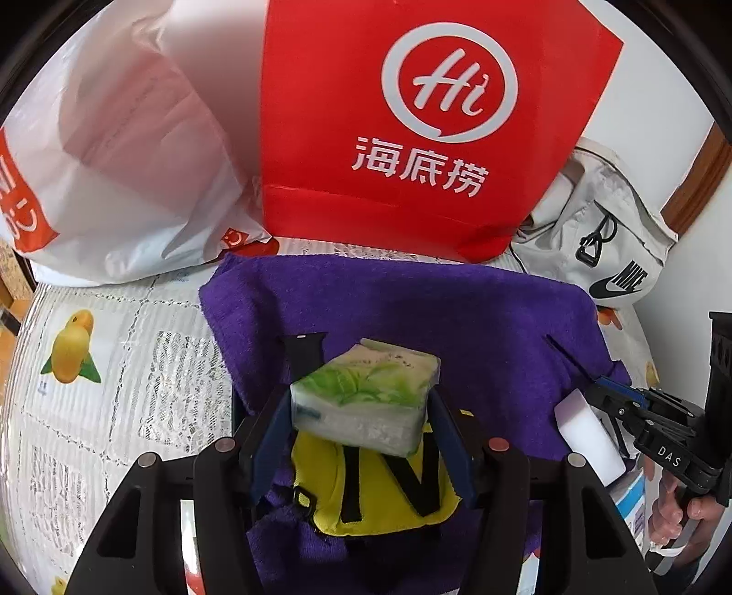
Depth estimate for the point at <320, 164>, please.

Approximately 6.7 inches.

The point at <408, 398> and the point at <468, 381>: which one is nearer to the camera?

The point at <408, 398>.

Estimate the depth separation of the point at <519, 403> relative to the point at <575, 415>.

Approximately 1.6 inches.

Distance from camera: which is greater, the point at <154, 157> or the point at <323, 120>?

The point at <323, 120>.

